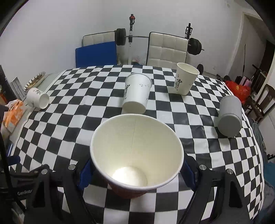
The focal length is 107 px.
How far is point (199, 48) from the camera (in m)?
1.293
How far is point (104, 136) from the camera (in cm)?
10.1
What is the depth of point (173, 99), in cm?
30.6
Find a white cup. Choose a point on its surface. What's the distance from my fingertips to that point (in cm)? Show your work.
Where the fingertips would meet: pixel (137, 146), depth: about 12.9 cm
White cup: pixel (136, 93), depth: about 22.9 cm
Forward = object depth - fingertip depth = 22.9 - 12.9 = 10.0 cm
Right of the fingertips: about -0.1 cm
Down from the fingertips: about -8.8 cm
Distance = sqrt(forward^2 + right^2 + down^2) = sqrt(10.0^2 + (-0.1)^2 + (-8.8)^2) = 13.3 cm
